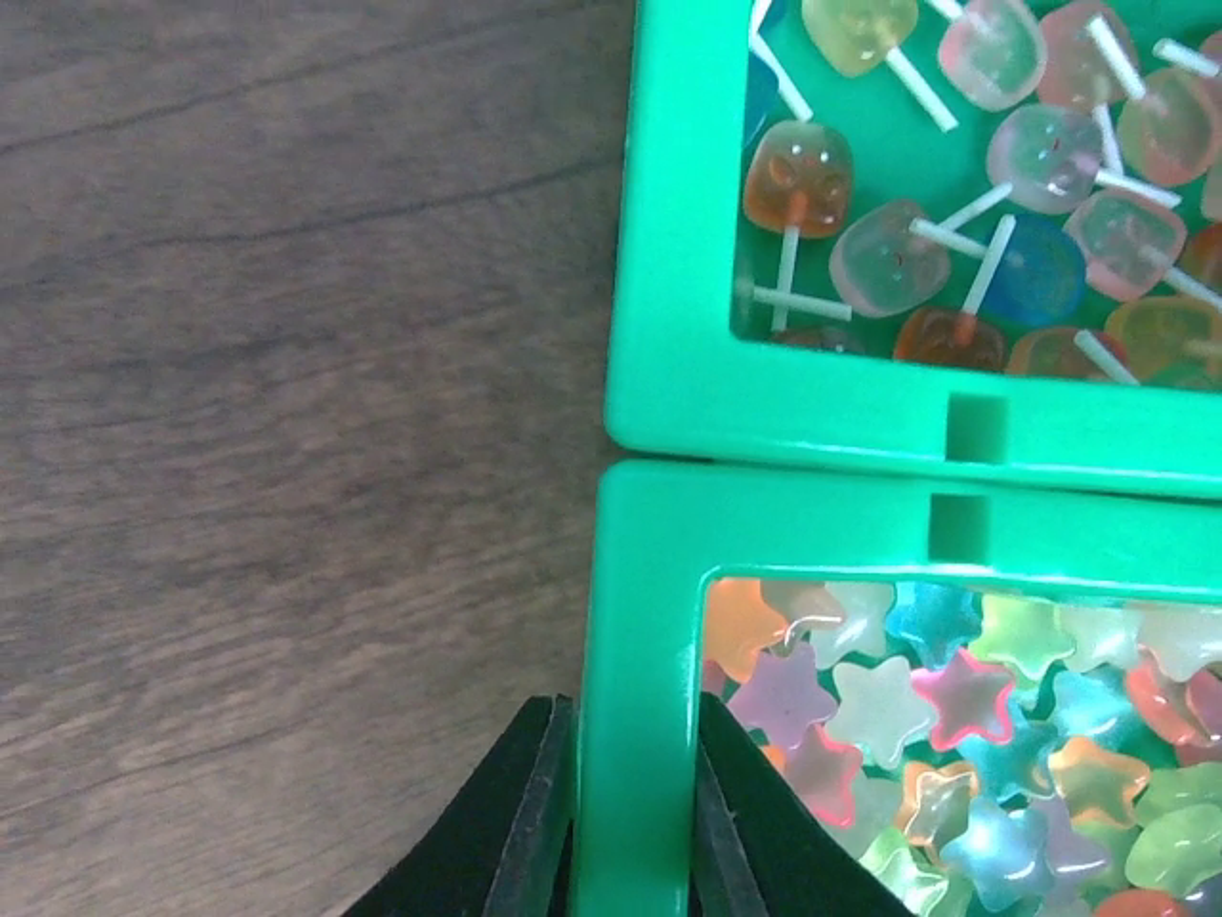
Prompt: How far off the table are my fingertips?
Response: 2.0 inches

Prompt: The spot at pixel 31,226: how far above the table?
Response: 0.0 inches

